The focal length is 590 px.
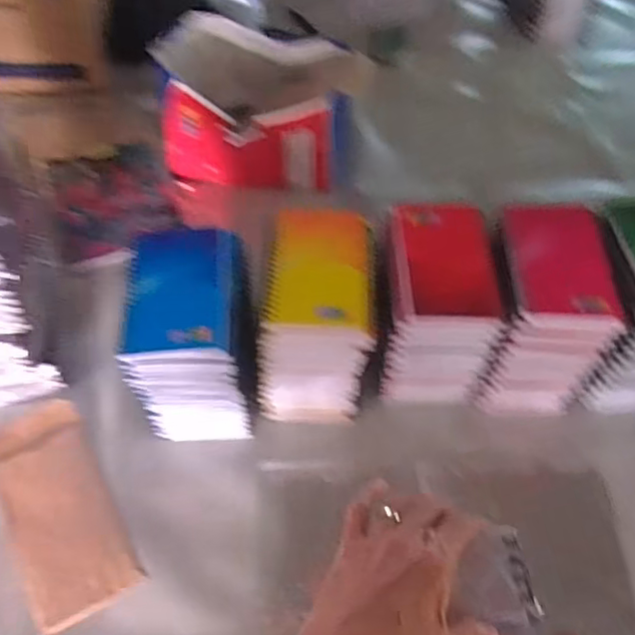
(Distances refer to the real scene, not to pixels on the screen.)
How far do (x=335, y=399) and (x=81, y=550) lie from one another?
259mm

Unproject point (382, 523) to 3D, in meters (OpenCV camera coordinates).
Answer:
(0.042, 0.133, 0.382)

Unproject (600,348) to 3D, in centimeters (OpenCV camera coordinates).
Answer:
(25.0, 2.7, 52.3)

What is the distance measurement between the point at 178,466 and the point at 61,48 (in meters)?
0.563

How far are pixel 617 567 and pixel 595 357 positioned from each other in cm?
18.6

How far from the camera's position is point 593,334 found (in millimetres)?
507

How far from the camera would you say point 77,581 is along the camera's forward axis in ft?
1.639

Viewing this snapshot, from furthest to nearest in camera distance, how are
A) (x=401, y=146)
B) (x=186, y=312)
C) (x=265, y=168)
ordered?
(x=401, y=146), (x=265, y=168), (x=186, y=312)

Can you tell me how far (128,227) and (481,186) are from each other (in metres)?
0.481

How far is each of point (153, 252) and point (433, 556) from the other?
1.101ft

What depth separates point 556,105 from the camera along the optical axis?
3.218ft

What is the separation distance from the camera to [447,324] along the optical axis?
49.2 cm

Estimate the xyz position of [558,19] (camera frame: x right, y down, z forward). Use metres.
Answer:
(0.381, -0.471, 0.937)

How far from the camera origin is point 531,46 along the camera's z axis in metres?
0.973

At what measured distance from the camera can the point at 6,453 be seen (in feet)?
1.837

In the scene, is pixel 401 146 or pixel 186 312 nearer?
pixel 186 312

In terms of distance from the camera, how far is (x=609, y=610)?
1.674 ft

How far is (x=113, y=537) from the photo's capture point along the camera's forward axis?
0.519 metres

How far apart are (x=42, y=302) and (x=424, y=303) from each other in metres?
0.385

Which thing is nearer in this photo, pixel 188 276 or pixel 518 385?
pixel 188 276

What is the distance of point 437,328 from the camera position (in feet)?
1.632

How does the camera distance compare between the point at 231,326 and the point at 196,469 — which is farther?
the point at 196,469

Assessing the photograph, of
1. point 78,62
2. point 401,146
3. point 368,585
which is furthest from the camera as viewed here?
point 401,146
